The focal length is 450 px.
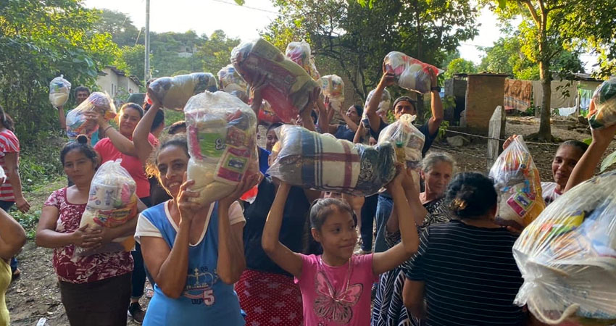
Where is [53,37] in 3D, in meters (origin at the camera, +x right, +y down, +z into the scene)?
(-6.10, -3.01, 10.77)

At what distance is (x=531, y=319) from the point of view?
6.80 feet

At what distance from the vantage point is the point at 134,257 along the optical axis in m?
3.49

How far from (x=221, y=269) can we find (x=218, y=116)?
638mm

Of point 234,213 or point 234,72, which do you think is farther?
point 234,72

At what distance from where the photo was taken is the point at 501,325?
1941mm

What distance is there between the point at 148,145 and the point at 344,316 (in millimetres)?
1905

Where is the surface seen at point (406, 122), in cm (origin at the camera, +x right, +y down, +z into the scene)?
(58, -24, 263)

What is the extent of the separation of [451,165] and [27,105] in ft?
34.8

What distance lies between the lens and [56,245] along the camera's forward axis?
2385mm

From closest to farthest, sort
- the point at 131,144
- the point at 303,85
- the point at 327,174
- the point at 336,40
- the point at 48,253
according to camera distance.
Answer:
the point at 327,174 → the point at 303,85 → the point at 131,144 → the point at 48,253 → the point at 336,40

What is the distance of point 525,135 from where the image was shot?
38.2 ft

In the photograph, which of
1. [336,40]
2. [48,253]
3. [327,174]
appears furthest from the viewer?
[336,40]

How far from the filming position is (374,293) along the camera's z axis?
3.88m

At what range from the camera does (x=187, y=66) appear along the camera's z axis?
35.3 m

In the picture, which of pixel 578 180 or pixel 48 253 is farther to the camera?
pixel 48 253

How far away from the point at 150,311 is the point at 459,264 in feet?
4.46

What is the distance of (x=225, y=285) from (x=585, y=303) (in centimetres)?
137

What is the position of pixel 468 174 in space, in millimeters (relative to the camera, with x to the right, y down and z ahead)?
(755, 56, 2113)

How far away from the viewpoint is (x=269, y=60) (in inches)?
104

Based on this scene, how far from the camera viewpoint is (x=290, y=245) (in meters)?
2.58

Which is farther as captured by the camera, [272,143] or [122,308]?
[272,143]

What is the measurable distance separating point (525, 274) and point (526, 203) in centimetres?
94
